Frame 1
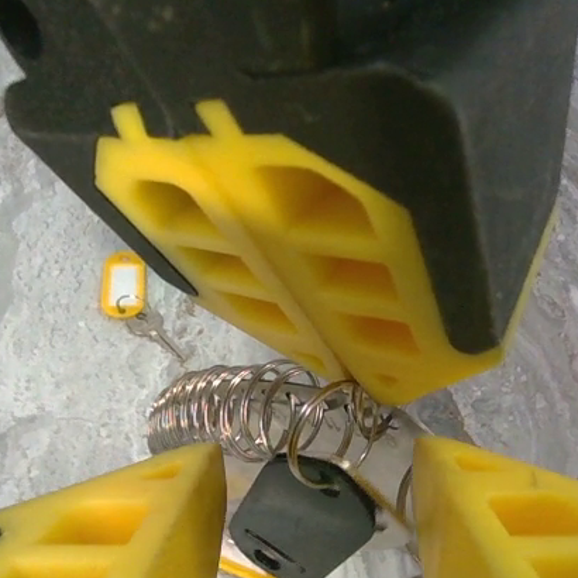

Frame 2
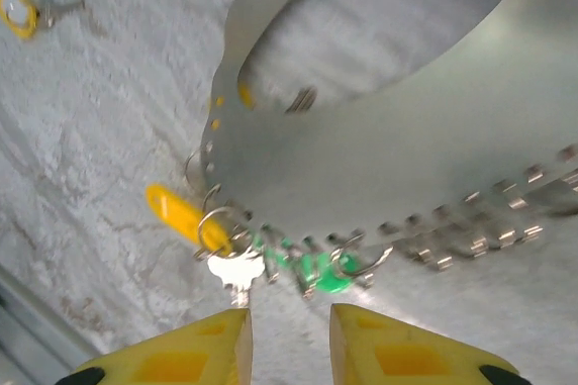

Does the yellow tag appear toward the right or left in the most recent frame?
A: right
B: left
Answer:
B
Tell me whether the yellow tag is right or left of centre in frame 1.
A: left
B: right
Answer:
A
